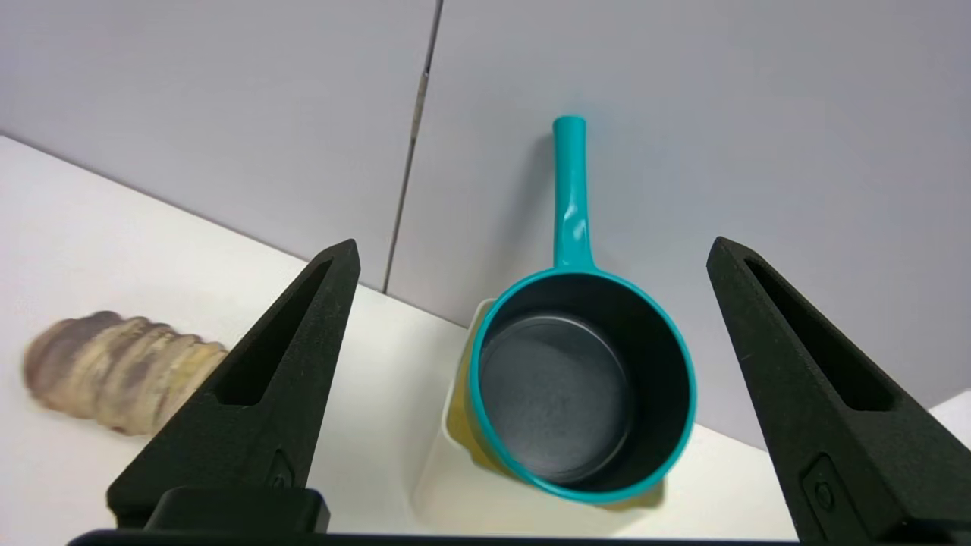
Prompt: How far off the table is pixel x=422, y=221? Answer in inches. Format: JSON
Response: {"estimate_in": 3.8}

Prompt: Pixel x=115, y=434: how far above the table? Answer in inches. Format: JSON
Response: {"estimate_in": 0.0}

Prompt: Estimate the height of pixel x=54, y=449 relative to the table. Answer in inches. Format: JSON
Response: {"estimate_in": 0.0}

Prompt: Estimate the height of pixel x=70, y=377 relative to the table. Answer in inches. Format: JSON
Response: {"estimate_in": 1.5}

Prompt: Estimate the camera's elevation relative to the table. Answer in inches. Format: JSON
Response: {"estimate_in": 13.5}

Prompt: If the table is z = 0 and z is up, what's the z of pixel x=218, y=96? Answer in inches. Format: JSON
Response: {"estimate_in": 5.2}

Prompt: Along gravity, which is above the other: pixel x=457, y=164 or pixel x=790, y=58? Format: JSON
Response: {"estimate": "pixel x=790, y=58"}

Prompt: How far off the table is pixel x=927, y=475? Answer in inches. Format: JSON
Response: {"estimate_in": 11.7}

